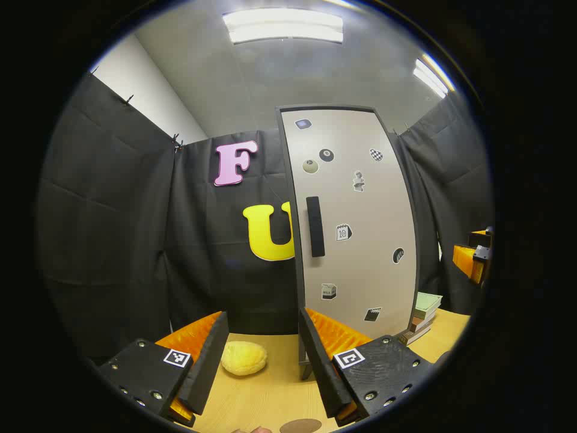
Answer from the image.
distance camera pixel column 204, row 227
Round it. 92 centimetres
Is pixel column 263, row 94 nearer to the camera than pixel column 243, row 181, or the other way round? Pixel column 243, row 181
What depth does the camera see pixel column 299, row 187 at? Round it. 51 centimetres
Which is closer: pixel column 200, row 106, pixel column 172, row 290? Pixel column 172, row 290
What is the distance between the camera and pixel column 334, row 98? Round it. 219 centimetres
Quick check: how far is pixel column 263, row 94 from pixel column 334, row 98? Round it. 101 centimetres
